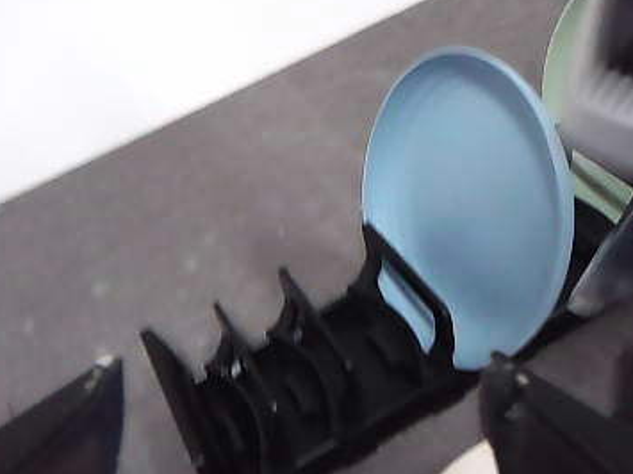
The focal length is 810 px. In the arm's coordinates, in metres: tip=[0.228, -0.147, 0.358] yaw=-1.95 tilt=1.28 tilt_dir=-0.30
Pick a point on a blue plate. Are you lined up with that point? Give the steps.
Blue plate: pixel (469, 200)
Spot straight below the gripper: below the image
Offset right in the image ~ 0.054 m
Offset up in the image ~ 0.352 m
Image right, in the arm's axes = (cos(yaw), sin(yaw)) = (cos(-1.95), sin(-1.95)) = (-0.370, -0.929)
Image up, in the arm's axes = (-sin(yaw), cos(yaw)) = (0.929, -0.370)
Move = offset right * image right + offset up * image up = 0.054 * (-0.370, -0.929) + 0.352 * (0.929, -0.370) = (0.307, -0.180) m
Target = tip + move = (0.228, -0.147) + (0.307, -0.180) = (0.535, -0.327) m
Distance to move = sqrt(0.307**2 + (-0.180)**2) = 0.356 m
Lined up (within 0.02 m)? 0.356 >= 0.02, so no
